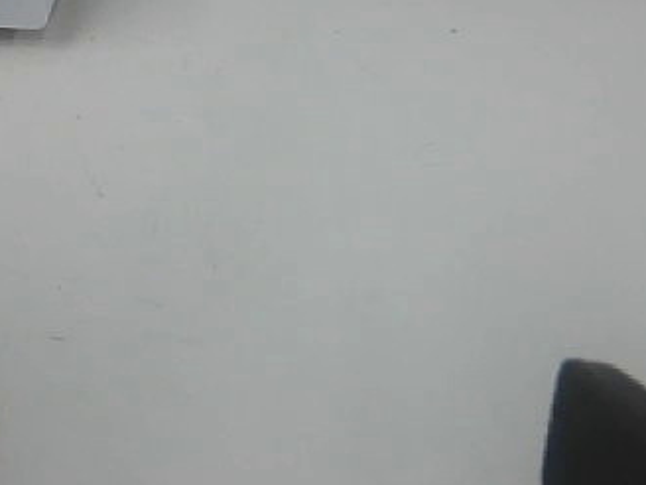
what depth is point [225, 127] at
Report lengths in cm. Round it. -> That's 49 cm.
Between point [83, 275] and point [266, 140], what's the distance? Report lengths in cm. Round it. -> About 12 cm, straight-line.
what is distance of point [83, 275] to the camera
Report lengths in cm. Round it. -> About 43 cm.
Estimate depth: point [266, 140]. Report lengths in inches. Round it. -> It's 19 in away.
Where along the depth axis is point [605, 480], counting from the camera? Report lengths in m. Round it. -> The camera is 0.11 m from point [605, 480].
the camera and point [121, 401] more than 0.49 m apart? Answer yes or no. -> No.
